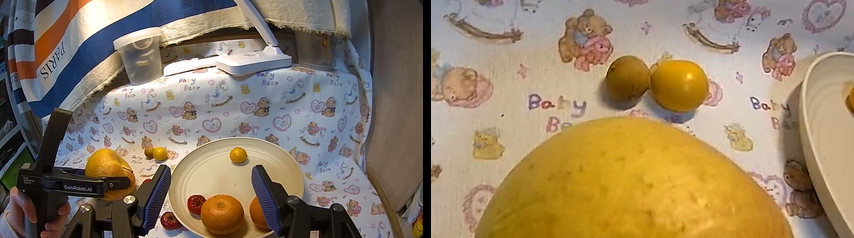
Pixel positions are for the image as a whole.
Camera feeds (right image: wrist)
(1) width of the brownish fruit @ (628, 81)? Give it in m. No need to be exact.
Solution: 0.03m
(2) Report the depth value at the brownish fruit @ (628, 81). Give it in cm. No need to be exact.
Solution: 18cm.
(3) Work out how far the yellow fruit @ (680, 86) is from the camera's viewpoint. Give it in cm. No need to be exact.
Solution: Its depth is about 18cm.
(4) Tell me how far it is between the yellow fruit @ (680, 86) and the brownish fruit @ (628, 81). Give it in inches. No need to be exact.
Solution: My estimate is 1in.
